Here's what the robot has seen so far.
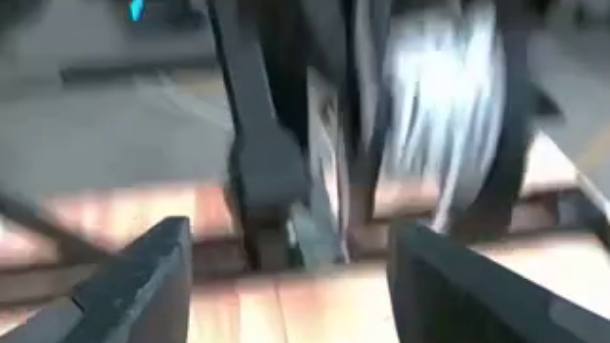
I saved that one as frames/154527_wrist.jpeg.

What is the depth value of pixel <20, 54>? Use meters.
Judging by eye, pixel <20, 54> is 3.01 meters from the camera.
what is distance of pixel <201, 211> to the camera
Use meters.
The depth of pixel <201, 211> is 0.79 meters.
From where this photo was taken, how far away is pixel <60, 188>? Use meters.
Seen from the camera, pixel <60, 188> lies at a depth of 2.08 meters.
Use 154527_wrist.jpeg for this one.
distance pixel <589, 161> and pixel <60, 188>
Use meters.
The distance of pixel <589, 161> from pixel <60, 188> is about 1.82 meters.
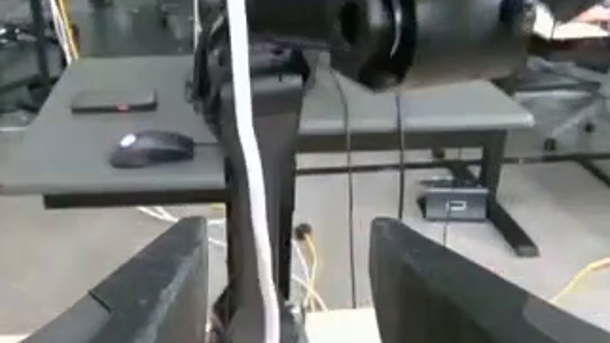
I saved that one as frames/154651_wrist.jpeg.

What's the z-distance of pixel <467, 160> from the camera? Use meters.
The distance from the camera to pixel <467, 160> is 2.98 meters.
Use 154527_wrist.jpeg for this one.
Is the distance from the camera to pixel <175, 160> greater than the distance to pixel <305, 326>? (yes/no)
Yes.
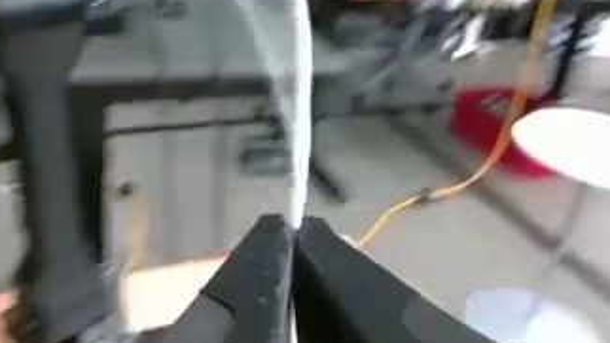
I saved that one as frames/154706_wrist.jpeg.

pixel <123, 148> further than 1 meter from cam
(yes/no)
Yes.
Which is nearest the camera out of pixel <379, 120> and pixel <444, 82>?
From the camera's viewpoint, the closer of pixel <379, 120> and pixel <444, 82> is pixel <379, 120>.
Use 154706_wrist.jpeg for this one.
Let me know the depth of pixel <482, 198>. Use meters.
From the lens, pixel <482, 198> is about 2.69 meters away.
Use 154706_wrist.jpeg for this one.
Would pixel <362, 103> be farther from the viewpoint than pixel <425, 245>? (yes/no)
Yes.
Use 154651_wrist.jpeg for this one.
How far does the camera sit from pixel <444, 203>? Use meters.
Along the camera's viewing axis, pixel <444, 203> is 2.63 meters out.
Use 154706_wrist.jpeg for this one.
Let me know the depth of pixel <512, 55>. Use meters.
The camera's distance to pixel <512, 55> comes out to 4.33 meters.
